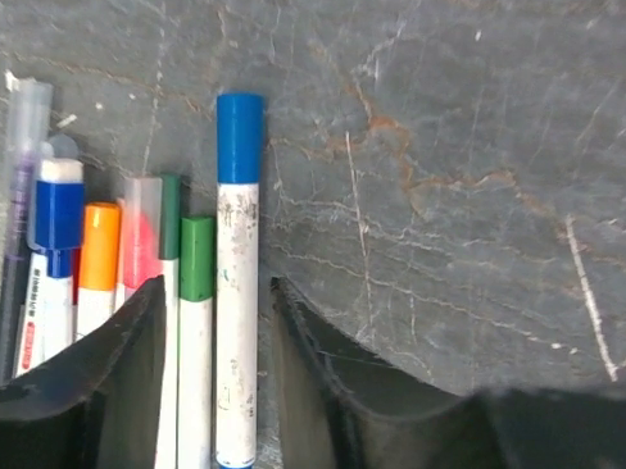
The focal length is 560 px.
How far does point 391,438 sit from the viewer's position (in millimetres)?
46

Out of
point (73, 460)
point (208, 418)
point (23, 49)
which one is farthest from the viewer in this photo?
point (208, 418)

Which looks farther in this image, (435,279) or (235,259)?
(435,279)

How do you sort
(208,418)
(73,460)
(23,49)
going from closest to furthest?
(73,460) < (23,49) < (208,418)

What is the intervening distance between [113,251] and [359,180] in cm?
9.3

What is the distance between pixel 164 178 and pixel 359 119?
0.242 ft

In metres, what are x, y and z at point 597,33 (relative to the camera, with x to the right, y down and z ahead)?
(0.099, -0.071, 0.213)

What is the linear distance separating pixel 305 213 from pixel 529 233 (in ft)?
0.276

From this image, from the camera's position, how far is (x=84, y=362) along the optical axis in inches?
3.30

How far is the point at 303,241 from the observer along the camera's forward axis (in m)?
0.211

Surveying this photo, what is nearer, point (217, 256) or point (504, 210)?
point (217, 256)

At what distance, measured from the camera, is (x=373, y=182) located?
0.211m

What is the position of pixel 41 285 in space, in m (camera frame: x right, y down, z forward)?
(-0.098, 0.019, 0.189)

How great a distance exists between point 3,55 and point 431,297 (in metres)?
0.183

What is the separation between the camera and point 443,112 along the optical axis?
0.210m

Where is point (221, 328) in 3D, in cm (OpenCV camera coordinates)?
(-3.4, 3.5, 20.1)

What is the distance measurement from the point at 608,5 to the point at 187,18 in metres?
0.148

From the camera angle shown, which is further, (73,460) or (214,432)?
(214,432)

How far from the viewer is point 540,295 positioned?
0.227 meters

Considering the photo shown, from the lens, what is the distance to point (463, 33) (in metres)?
0.206

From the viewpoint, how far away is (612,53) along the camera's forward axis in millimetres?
215

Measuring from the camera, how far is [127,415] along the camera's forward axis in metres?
0.078

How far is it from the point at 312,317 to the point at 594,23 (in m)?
0.168
